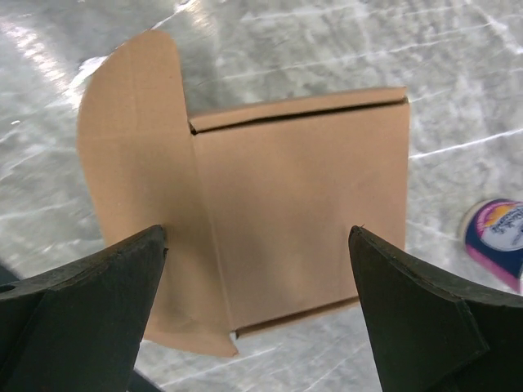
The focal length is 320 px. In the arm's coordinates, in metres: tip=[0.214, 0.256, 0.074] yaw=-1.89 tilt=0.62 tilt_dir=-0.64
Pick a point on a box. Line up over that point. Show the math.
Box: at (257, 189)
Where the gripper would land: (255, 232)
Error right in the picture ~ 0.001 m
Error up in the picture ~ 0.022 m
Picture right, in the arm's axes = (cos(yaw), sin(yaw)) = (cos(-1.89), sin(-1.89)) = (-0.314, -0.949)
Picture up, in the arm's axes = (-sin(yaw), cos(yaw)) = (0.949, -0.314)
Move = error right * picture right + error up * picture up = 0.001 * (-0.314, -0.949) + 0.022 * (0.949, -0.314) = (0.021, -0.008) m
Goal = tip + move = (0.214, 0.256) + (0.021, -0.008) = (0.235, 0.248) m
Distance to move = sqrt(0.021**2 + (-0.008)**2) = 0.022 m
Lined up before the move (within 0.02 m)? 0.022 >= 0.02, so no
